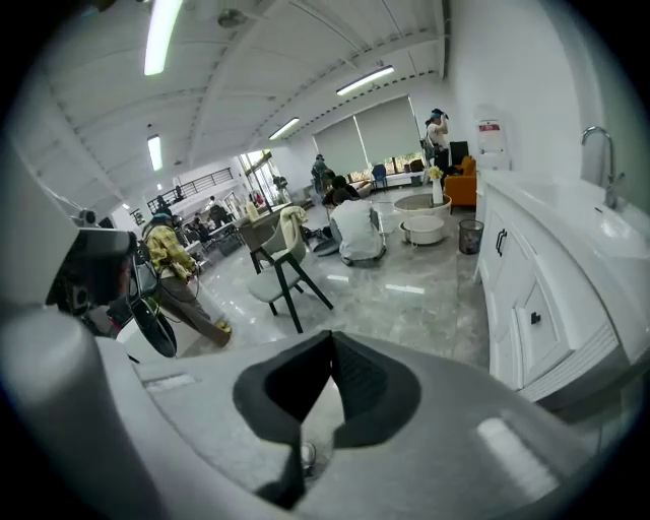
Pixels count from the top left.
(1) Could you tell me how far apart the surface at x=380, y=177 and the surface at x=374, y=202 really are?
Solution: 142.1cm.
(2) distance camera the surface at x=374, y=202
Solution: 383.4cm.
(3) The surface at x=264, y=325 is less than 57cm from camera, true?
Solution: No.
